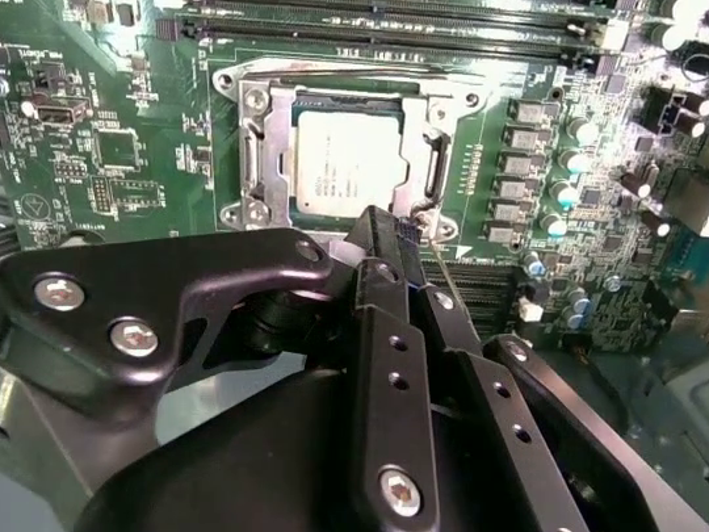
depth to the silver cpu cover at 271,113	0.195 m.
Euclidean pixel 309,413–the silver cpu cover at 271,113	0.143 m.
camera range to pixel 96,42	0.188 m.
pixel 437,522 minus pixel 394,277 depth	-0.061 m.
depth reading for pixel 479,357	0.102 m.
